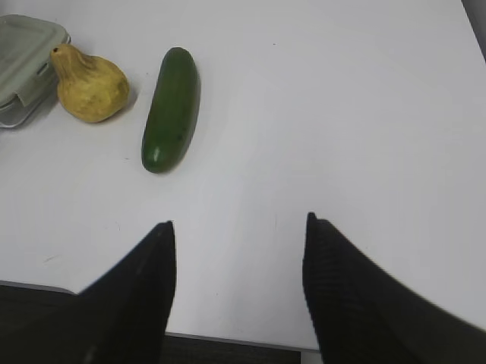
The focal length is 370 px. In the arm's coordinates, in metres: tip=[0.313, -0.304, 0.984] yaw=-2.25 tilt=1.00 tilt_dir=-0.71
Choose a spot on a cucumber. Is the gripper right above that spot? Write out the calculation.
Cucumber: at (171, 107)
Going straight down, the gripper lands at: (227, 346)
Gap right in the image ≈ -0.062 m
Gap up in the image ≈ 0.230 m
Image right, in the arm's axes = (cos(yaw), sin(yaw)) = (cos(-2.25), sin(-2.25)) = (-0.628, -0.778)
Image up, in the arm's axes = (-sin(yaw), cos(yaw)) = (0.778, -0.628)
Move = gap right × image right + gap up × image up = -0.062 × (-0.628, -0.778) + 0.230 × (0.778, -0.628) = (0.218, -0.096) m
Target = tip + move = (0.313, -0.304) + (0.218, -0.096) = (0.531, -0.400) m
Length of the move = √(0.218² + (-0.096)²) = 0.238 m
Lined up (within 0.02 m)? 0.238 ≥ 0.02, so no
